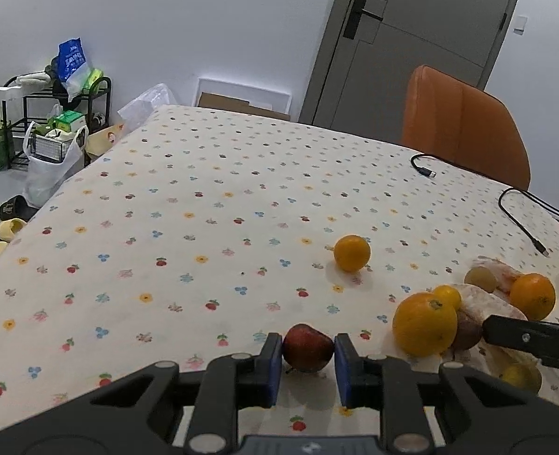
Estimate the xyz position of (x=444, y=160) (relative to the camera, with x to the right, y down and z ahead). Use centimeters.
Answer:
(28.2, -12.0, 54.8)

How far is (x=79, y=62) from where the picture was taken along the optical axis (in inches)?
54.16

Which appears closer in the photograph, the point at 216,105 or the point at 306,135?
the point at 306,135

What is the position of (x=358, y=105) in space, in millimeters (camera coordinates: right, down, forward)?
(381, -615, 1634)

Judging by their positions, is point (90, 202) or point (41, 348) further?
point (90, 202)

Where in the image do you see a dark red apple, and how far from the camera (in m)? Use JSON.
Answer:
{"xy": [308, 348], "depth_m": 0.144}

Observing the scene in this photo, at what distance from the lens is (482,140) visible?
721 millimetres

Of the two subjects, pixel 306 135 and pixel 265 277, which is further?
pixel 306 135

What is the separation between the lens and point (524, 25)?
46.69 inches

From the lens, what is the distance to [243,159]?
358 millimetres

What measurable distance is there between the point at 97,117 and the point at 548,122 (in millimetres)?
2084

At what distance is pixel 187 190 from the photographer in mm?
284

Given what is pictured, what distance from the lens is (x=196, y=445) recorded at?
0.057 meters

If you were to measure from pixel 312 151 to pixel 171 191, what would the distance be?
0.205m

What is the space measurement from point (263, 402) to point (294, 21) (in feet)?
5.494

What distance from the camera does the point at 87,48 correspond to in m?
1.430

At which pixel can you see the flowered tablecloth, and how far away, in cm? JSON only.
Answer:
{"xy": [202, 227], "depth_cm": 24.5}

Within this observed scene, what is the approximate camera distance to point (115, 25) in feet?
4.542

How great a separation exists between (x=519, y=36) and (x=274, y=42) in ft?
3.996
